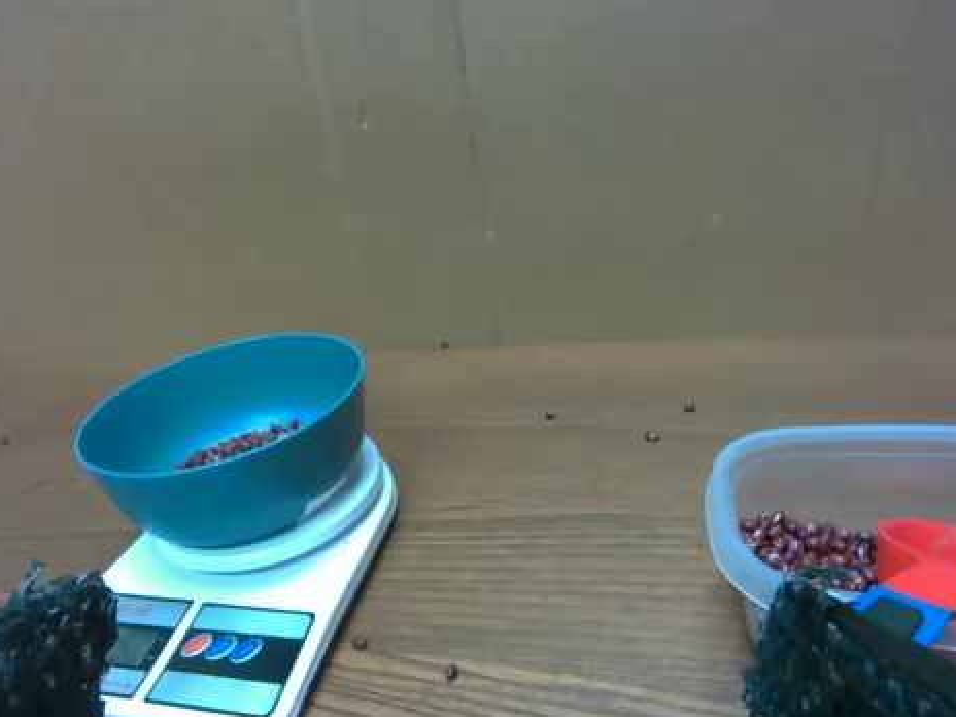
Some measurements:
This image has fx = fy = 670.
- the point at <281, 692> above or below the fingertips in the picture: below
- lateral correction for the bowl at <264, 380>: left
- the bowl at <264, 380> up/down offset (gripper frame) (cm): 13.1 down
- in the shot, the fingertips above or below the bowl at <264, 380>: below
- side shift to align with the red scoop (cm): 17.2 to the right
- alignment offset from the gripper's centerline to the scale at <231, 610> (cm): 11.1 to the left and 18.6 down
